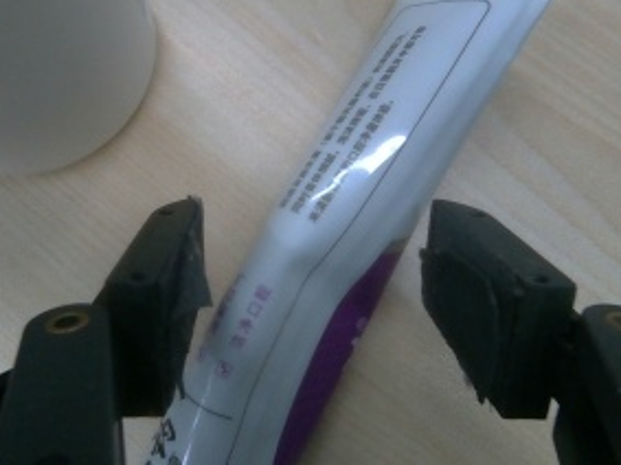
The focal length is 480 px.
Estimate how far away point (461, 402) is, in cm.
12.5
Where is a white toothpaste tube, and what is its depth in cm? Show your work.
Location: (264, 369)
Edges: (302, 172), (409, 232)
Apparent size = √((409 − 302)² + (232 − 172)²) = 123 px
True size ≈ 2.7 cm
Distance from the camera = focal length × true size ÷ apparent size = 480 × 2.7 ÷ 123 = 10.5 cm
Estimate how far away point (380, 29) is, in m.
0.139
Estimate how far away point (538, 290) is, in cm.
6.7
